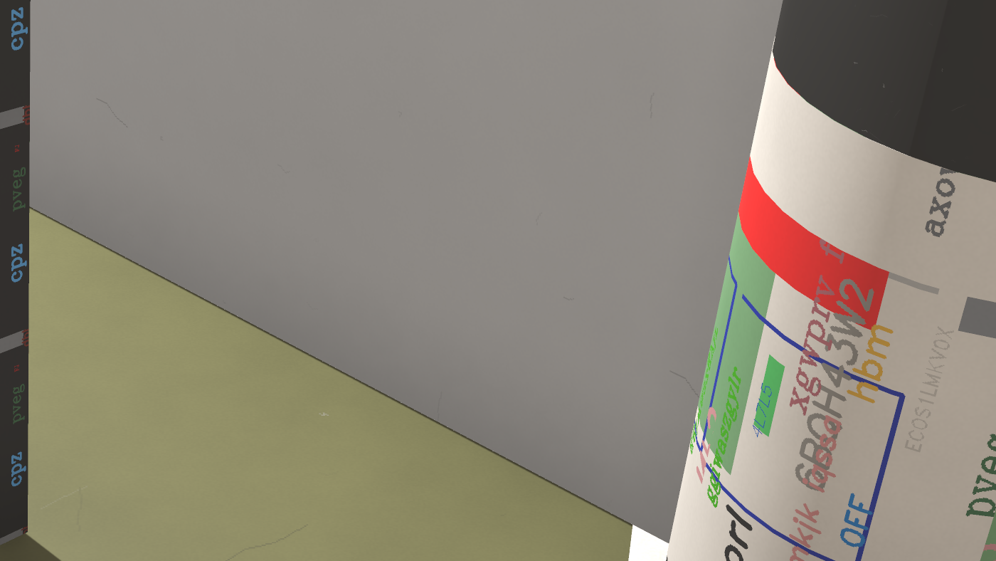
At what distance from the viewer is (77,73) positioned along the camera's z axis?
1.801ft

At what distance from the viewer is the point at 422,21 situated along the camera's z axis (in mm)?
464

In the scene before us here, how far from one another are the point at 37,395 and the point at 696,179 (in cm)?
18.6

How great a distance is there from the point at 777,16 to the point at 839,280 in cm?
9.5

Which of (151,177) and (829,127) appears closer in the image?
(829,127)

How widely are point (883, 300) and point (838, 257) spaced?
11 millimetres

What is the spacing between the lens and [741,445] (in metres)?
0.356

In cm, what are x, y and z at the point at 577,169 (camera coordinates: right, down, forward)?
(1.9, -2.6, 45.0)

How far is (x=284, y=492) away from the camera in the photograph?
47.1 cm

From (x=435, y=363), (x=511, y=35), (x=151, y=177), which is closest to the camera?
(x=511, y=35)

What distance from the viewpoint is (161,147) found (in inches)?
21.15

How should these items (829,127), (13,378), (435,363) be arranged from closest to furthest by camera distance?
(829,127) → (13,378) → (435,363)

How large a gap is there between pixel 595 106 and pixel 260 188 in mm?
119

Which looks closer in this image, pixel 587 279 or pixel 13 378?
pixel 13 378

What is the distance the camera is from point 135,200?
55.2 cm

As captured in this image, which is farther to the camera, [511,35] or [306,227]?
[306,227]

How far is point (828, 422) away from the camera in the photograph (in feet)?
1.107

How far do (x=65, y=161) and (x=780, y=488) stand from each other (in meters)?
0.293

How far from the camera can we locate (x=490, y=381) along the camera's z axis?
0.489 m

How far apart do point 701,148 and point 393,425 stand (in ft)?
0.416

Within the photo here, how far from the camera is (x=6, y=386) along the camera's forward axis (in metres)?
0.418

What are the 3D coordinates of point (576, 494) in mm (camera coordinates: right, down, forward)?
(20, 55, 484)

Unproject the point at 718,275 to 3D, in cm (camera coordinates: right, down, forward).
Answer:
(5.1, -0.1, 43.5)
